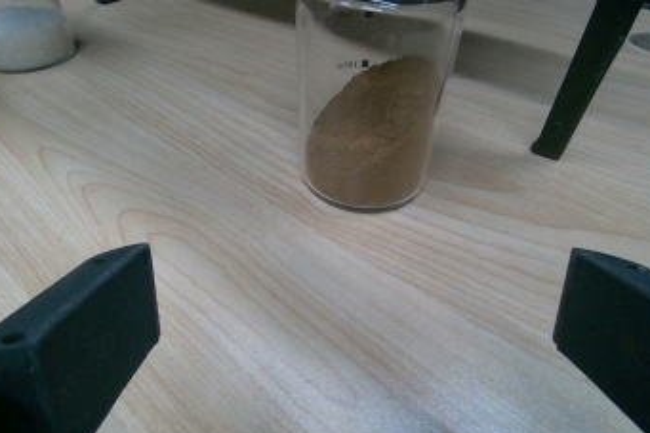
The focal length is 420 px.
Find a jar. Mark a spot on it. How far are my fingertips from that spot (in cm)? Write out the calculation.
Where the fingertips would meet: at (350, 253), depth ≈ 11.2 cm
Jar: at (378, 46), depth ≈ 11.2 cm
Forward = object depth − fingertip depth = 11.2 − 11.2 = 0.0 cm
Right of the fingertips ≈ 0.8 cm
Down from the fingertips ≈ -5.6 cm
Total distance = √(forward² + right² + down²) = √(0.0² + 0.8² + (-5.6)²) = 5.7 cm
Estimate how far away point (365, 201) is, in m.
0.146
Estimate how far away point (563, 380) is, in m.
0.104
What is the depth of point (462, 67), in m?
0.230
